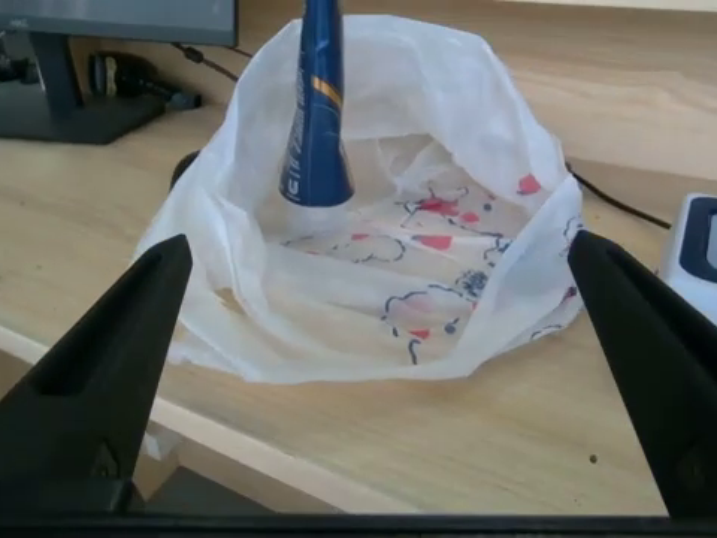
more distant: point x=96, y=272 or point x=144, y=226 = point x=144, y=226
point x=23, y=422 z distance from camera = 67 mm
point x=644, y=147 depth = 547 mm
